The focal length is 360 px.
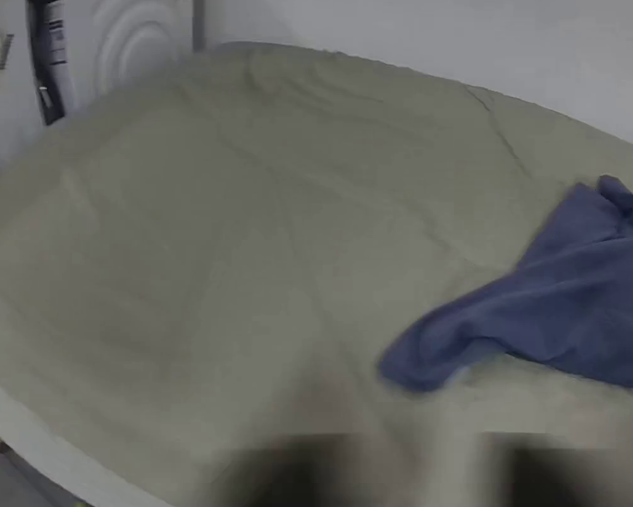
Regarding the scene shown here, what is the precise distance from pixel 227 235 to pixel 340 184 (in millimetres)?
148

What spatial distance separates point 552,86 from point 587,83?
0.429 feet

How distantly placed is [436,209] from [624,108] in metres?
1.119

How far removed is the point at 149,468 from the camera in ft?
0.646

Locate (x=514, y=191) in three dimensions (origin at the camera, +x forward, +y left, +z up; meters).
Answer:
(0.442, -0.270, 0.092)

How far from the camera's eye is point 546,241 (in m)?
0.355

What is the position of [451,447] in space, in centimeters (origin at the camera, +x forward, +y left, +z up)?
(20.5, -8.4, -13.1)

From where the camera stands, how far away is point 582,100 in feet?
3.007

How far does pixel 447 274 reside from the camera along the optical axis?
0.315 m

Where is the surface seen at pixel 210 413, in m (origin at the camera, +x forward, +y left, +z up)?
(0.225, 0.076, -0.104)

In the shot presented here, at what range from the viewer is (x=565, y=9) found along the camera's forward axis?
77.0 cm

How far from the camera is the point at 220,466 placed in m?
0.200

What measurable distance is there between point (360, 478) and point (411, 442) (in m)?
0.043

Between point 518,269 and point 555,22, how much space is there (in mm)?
1045

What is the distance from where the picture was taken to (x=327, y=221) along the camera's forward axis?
367mm

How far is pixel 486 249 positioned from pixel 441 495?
249 millimetres

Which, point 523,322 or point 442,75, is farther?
point 442,75

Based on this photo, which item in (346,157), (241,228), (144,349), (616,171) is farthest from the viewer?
(616,171)

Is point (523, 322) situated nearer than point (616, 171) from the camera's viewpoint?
Yes

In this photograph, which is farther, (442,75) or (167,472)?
(442,75)

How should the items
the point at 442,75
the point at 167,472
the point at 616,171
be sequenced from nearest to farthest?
the point at 167,472 < the point at 616,171 < the point at 442,75

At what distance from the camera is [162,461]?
0.201m

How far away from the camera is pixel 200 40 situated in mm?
1257
